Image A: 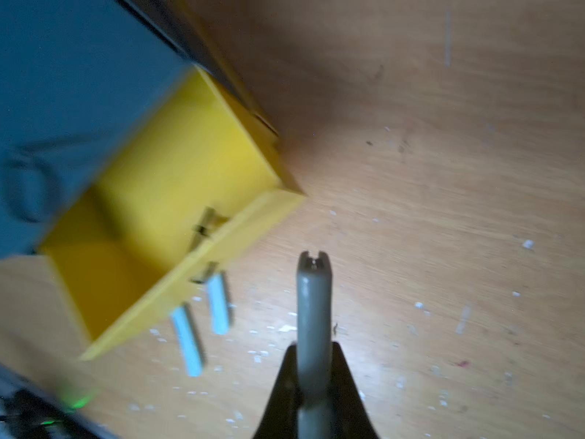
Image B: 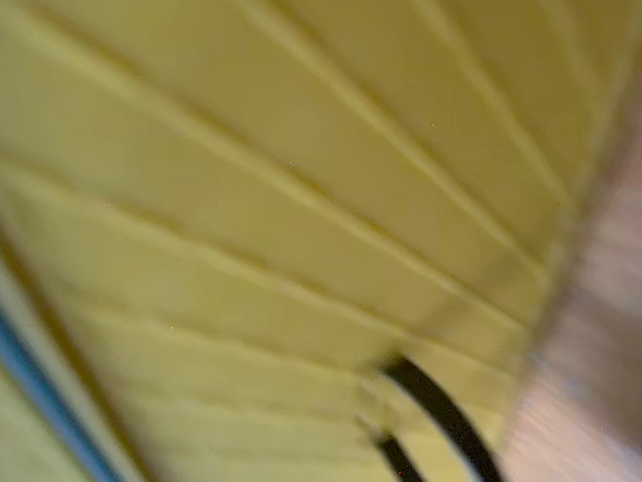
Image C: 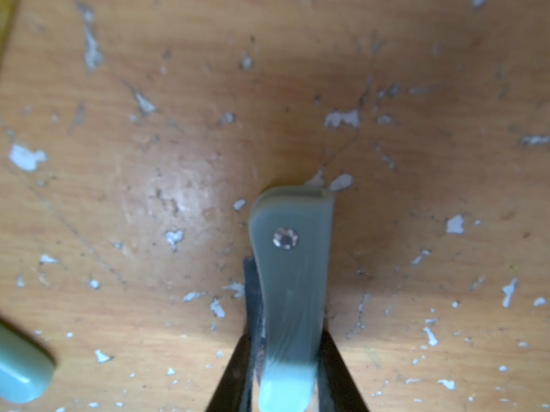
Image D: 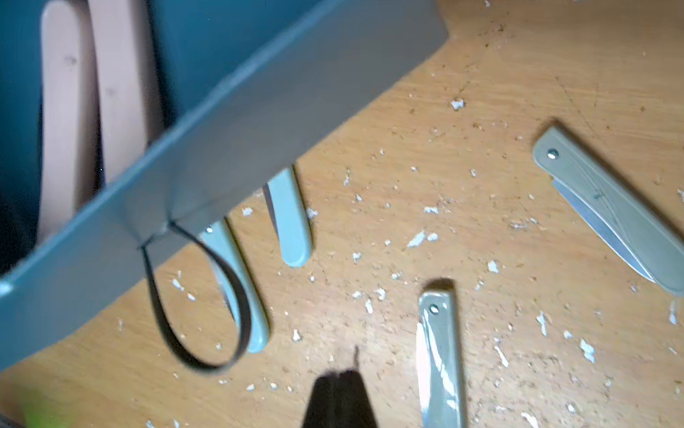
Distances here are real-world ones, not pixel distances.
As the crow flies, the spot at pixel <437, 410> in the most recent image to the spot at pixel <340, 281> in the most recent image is 8.9 cm.
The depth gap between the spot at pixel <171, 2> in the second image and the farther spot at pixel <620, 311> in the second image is 3.0 cm.
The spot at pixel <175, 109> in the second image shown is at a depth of 4.7 cm.
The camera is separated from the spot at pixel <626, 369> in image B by 7.5 cm.
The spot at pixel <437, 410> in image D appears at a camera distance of 29.1 cm.
